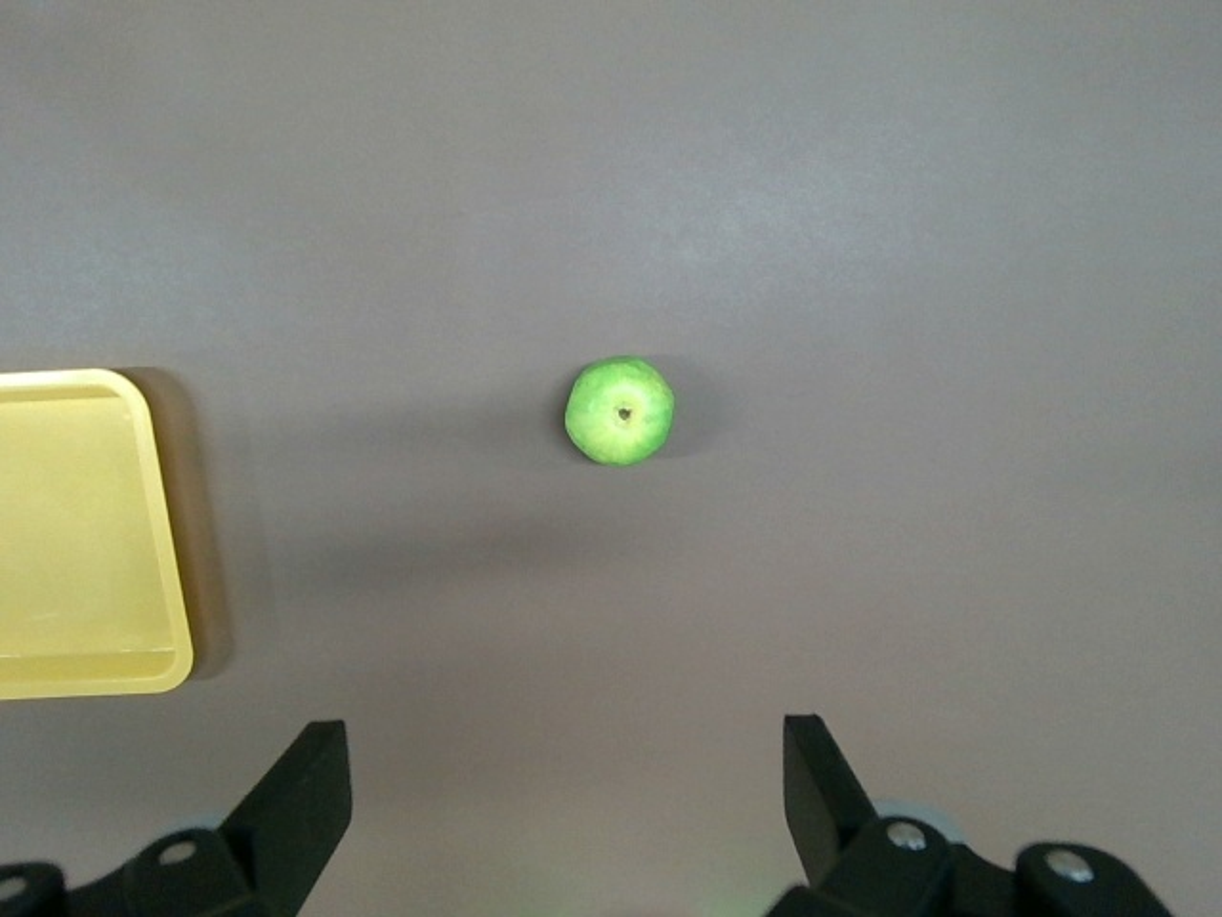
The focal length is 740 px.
Question: Is the width of the apple near [621, 402] above 30 mm? Yes or no?
Answer: Yes.

Question: Work out how far the apple near [621, 402] is from the camera's viewpoint. Measure in millimeters.
Answer: 494

